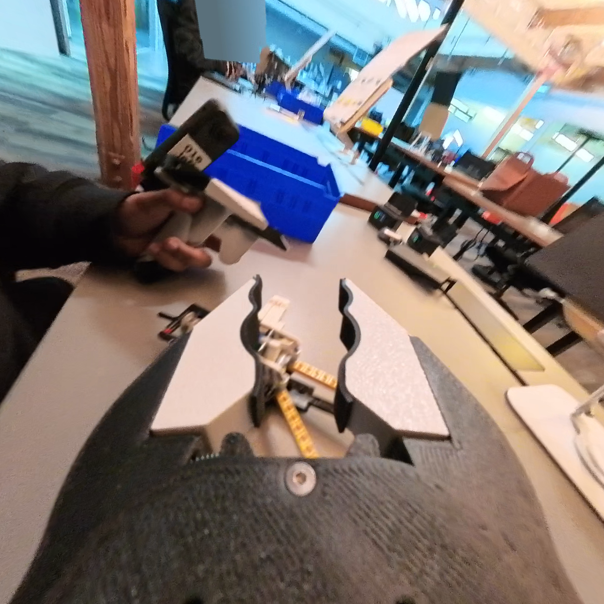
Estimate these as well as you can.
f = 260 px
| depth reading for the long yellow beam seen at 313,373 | 0.7 feet |
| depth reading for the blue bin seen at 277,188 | 1.3 feet |
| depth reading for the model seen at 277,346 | 0.7 feet |
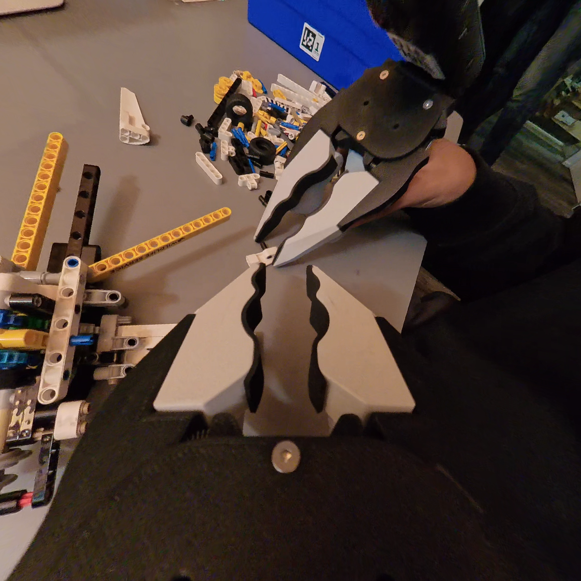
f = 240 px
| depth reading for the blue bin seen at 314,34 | 1.2 feet |
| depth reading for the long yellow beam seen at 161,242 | 0.5 feet |
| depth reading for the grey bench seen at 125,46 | 1.0 feet |
